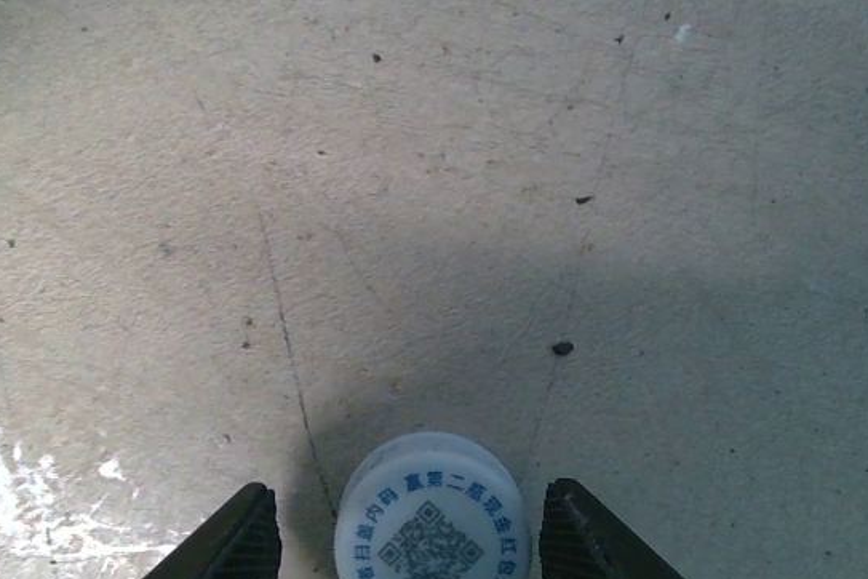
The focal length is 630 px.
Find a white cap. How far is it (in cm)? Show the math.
Position in the image: (434, 538)
Edge pixels: (334, 539), (529, 539)
Size in pixels = 529 - 334 = 195 px
Actual size ~ 2.9 cm
Distance from the camera = focal length * actual size / size in pixels = 630 * 2.9 / 195 = 9.4 cm
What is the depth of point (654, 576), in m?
0.065
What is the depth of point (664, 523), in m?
0.103
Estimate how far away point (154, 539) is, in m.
0.104
